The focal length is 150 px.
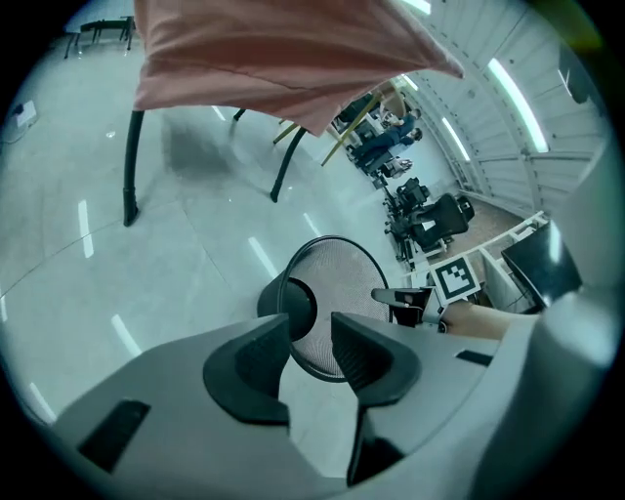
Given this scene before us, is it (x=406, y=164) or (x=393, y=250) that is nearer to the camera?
(x=393, y=250)

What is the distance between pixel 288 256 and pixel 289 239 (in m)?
0.072

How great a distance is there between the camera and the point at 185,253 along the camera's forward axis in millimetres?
300

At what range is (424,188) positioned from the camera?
3.216 meters

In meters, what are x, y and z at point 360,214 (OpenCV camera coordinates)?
(0.499, -0.296, 1.416)

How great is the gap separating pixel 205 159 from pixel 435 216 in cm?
218.4

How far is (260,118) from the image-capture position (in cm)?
80.5

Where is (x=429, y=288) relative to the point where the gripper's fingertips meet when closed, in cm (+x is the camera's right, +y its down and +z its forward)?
(17.9, 1.7, 8.1)

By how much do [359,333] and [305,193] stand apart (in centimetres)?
80.4

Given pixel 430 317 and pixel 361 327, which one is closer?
pixel 361 327

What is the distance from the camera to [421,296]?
0.658ft

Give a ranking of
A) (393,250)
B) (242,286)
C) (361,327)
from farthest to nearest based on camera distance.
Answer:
(393,250) → (242,286) → (361,327)

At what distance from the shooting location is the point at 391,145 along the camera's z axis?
208.9 centimetres

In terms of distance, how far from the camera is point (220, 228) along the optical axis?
39.2 cm

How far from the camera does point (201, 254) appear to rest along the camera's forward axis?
0.330m

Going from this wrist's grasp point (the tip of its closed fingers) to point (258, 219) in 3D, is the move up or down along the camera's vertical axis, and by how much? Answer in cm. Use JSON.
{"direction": "up", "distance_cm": 14.1}

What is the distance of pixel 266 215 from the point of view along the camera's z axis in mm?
539

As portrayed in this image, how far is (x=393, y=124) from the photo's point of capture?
1.896m

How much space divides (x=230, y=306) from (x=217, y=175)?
434 millimetres

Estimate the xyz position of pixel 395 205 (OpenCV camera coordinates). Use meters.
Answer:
(2.029, -0.915, 3.178)

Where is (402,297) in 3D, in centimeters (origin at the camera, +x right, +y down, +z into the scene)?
(15.8, 9.2, 22.1)

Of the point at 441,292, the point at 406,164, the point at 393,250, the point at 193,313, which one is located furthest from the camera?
the point at 406,164

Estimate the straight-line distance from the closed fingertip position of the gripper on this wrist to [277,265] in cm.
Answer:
39.9

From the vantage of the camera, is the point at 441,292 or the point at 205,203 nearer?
the point at 441,292

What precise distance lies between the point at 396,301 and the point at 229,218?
0.485 meters

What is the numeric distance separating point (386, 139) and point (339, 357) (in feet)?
9.588

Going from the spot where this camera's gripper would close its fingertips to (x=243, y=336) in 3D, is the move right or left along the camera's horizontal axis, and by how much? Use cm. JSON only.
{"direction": "left", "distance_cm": 4.0}
